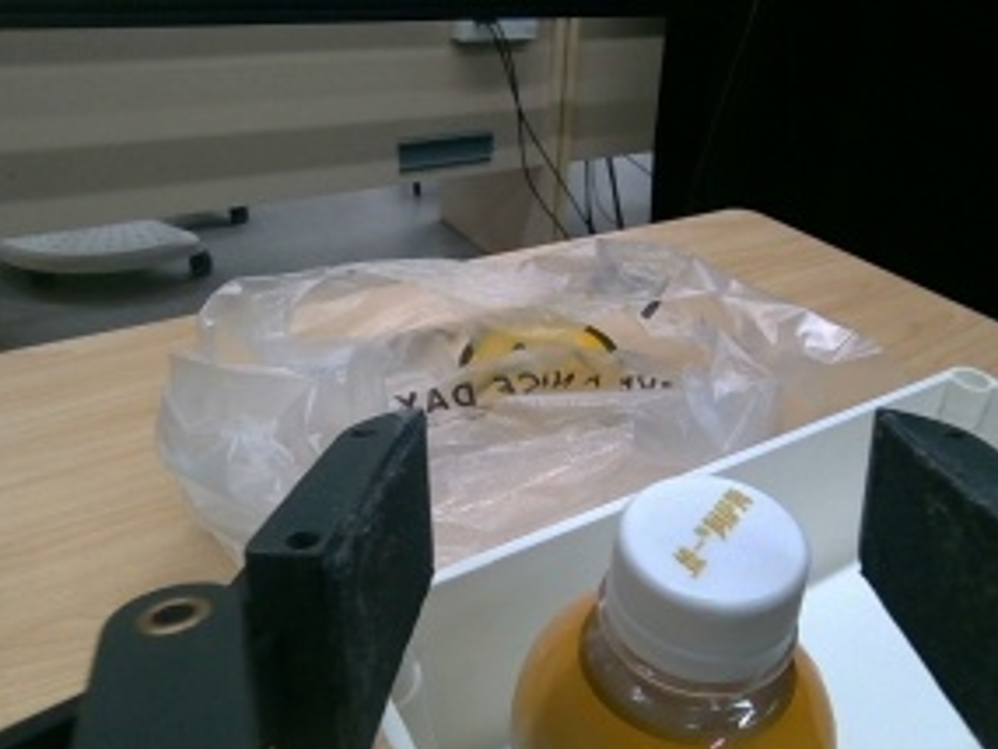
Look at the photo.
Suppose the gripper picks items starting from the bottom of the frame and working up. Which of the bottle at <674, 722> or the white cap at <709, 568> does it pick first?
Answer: the bottle
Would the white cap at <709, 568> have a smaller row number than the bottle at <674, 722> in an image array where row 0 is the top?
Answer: yes
